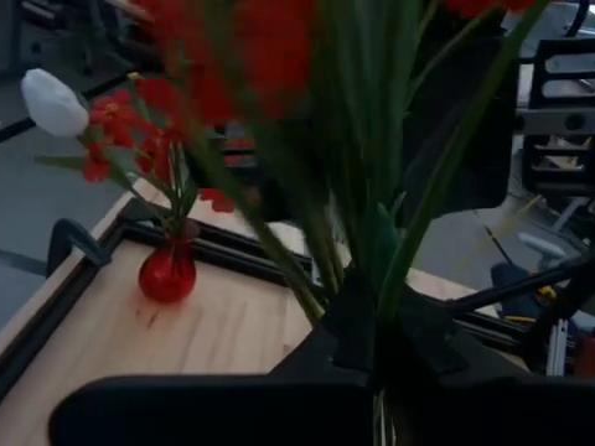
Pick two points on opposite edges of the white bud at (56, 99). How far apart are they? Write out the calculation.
Real span: about 3.4 cm
Edges: (37, 124), (67, 86)
Span in the image = sqrt((67 - 37)^2 + (124 - 86)^2) = 48 px
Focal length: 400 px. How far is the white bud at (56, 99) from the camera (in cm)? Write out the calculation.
Depth = focal length * real span / span in the image = 400 * 3.4 / 48 = 28.3 cm
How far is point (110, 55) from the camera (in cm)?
358.8
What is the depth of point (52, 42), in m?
3.344
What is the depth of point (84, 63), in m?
3.237
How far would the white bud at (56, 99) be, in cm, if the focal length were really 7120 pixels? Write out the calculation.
Depth = focal length * real span / span in the image = 7120 * 3.4 / 48 = 504.3 cm
